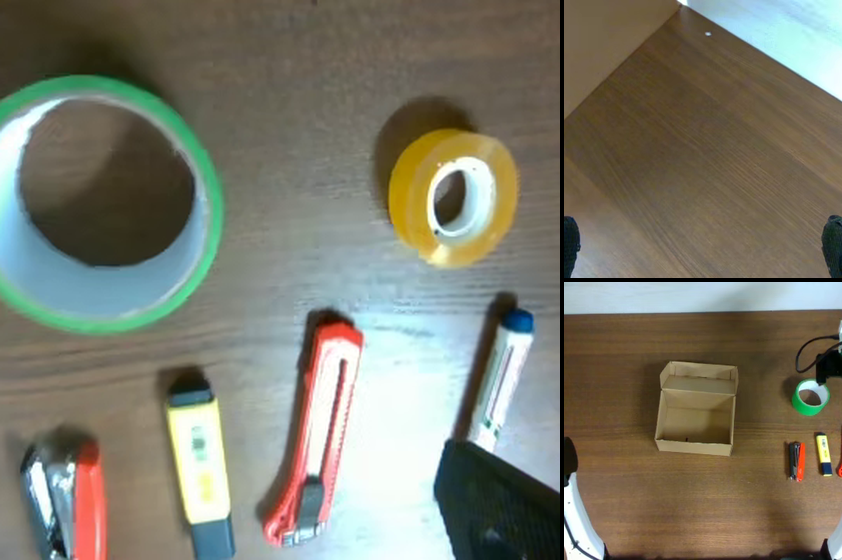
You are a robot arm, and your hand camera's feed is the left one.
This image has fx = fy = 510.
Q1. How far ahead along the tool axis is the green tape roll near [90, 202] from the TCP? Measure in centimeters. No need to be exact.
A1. Something like 14 centimeters.

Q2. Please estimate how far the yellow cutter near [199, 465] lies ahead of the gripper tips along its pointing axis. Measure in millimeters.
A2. 126 millimeters from the fingertips.

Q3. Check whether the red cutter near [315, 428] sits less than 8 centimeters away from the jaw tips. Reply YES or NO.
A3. NO

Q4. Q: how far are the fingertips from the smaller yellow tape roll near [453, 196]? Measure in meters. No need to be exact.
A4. roughly 0.19 meters

